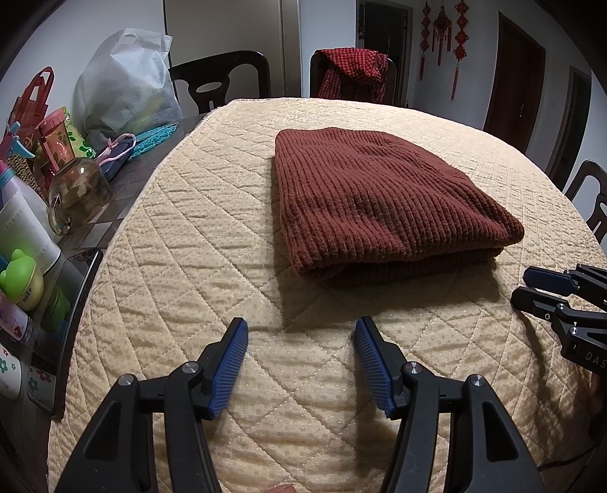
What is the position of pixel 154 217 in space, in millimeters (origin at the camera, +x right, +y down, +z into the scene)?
(-142, -42, 194)

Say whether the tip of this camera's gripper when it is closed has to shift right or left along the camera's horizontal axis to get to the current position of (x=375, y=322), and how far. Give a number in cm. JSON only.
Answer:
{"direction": "right", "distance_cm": 4.3}

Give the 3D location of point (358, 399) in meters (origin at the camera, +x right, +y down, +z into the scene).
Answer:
(0.029, 0.067, 0.097)

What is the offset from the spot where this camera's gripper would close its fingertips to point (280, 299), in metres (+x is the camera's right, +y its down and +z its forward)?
(-0.011, -0.012, 0.005)

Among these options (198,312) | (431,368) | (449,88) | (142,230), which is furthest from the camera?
(449,88)

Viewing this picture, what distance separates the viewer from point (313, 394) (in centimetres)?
10.0

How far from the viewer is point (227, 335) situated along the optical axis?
0.101 meters

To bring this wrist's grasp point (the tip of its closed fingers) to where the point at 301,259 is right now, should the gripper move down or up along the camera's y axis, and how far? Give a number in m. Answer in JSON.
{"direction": "up", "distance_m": 0.035}

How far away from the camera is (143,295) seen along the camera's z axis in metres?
0.137

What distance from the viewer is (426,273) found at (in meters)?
0.141

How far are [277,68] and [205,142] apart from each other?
0.809 m

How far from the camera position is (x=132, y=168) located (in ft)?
1.026

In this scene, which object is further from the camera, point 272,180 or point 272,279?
point 272,180

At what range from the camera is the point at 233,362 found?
9.4 cm

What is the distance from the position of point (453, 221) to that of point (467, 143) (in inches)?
16.87

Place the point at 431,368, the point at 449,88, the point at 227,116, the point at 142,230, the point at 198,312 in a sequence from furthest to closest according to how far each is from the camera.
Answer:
the point at 449,88, the point at 227,116, the point at 142,230, the point at 198,312, the point at 431,368

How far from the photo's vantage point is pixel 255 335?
4.75 inches

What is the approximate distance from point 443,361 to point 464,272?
76mm

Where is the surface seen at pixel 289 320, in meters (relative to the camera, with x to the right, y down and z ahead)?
(-0.006, 0.033, 0.127)

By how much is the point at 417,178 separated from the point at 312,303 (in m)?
0.124

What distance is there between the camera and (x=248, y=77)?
22.33 inches

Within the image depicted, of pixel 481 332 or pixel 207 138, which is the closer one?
pixel 481 332

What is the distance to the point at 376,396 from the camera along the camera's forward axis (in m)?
0.077

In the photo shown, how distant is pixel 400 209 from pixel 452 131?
0.502 metres

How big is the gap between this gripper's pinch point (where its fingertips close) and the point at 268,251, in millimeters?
55

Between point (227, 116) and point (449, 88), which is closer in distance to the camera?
point (227, 116)

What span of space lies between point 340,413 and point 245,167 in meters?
0.250
